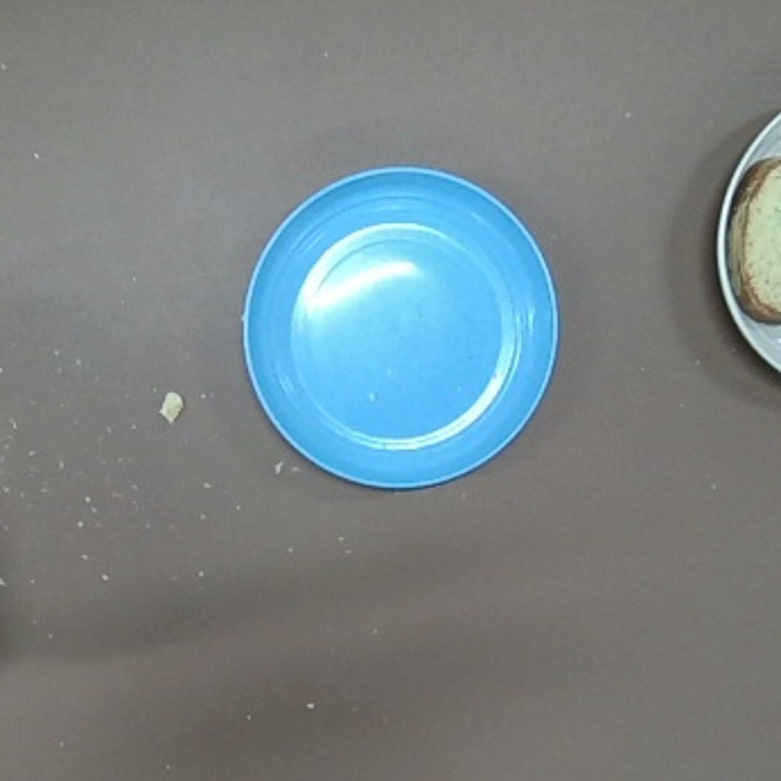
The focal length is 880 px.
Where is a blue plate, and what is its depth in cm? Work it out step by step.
Position in the image: (400, 323)
Edge pixels: (400, 168), (400, 486)
Apparent size = 486 − 168 = 318 px
Physical size ≈ 19.9 cm
Distance from the camera = focal length × physical size / apparent size = 880 × 19.9 / 318 = 55.1 cm
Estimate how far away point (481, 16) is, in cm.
54.7
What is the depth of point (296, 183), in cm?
55.8
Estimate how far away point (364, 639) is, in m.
0.603
